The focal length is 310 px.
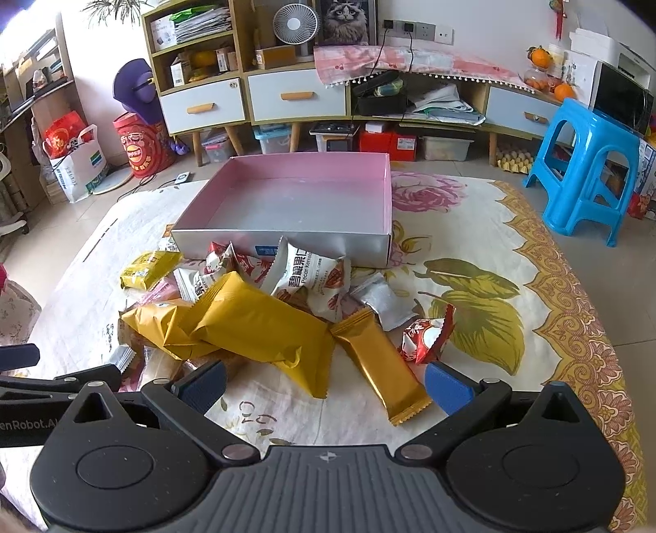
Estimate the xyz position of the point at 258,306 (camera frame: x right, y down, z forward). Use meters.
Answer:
(-0.052, 0.012, 0.224)

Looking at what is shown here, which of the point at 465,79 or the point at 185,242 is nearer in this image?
the point at 185,242

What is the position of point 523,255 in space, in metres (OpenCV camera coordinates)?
(0.249, -0.045, 0.332)

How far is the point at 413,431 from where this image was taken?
21.1cm

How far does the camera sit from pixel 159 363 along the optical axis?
0.790 feet

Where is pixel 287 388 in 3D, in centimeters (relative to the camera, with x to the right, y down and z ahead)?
(-3.5, 8.1, 24.1)

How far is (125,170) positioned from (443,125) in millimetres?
1664

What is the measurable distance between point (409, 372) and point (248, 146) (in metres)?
1.307

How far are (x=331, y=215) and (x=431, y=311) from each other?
186 mm

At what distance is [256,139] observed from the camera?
1.156m

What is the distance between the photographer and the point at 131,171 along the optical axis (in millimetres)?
1338

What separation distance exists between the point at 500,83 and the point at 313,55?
74.3cm

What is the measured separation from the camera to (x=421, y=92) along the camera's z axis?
38.85 inches

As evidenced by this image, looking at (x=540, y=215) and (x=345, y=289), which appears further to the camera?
(x=540, y=215)

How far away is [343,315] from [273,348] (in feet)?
0.294

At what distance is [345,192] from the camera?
0.429m

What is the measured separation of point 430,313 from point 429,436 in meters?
0.236

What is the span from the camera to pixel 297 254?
28.0cm

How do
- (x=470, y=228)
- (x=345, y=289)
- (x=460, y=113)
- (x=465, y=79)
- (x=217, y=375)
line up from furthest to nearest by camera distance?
(x=460, y=113), (x=465, y=79), (x=470, y=228), (x=345, y=289), (x=217, y=375)

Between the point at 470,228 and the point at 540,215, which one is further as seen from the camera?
the point at 540,215

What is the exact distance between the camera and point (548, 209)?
2.896 ft

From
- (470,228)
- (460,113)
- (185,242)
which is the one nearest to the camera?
(185,242)

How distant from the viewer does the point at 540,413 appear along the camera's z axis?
0.062 m
